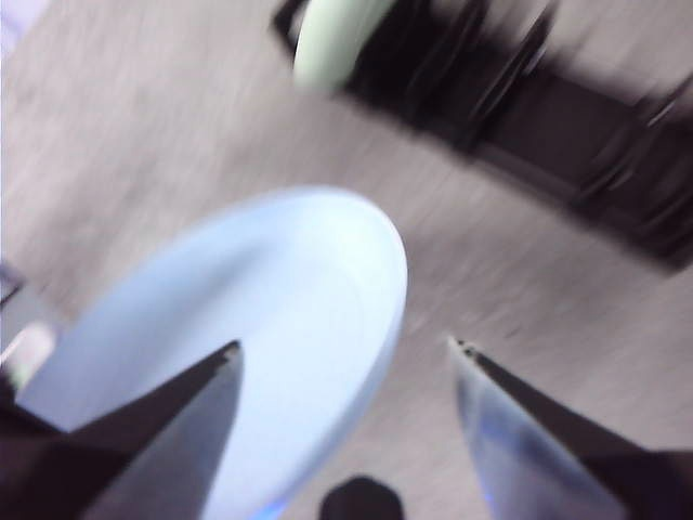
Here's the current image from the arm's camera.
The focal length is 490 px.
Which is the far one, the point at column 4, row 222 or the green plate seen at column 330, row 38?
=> The point at column 4, row 222.
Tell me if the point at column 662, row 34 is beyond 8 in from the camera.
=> Yes.
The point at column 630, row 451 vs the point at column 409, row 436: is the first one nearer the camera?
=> Yes.
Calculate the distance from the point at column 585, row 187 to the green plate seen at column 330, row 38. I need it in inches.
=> 9.1 in.
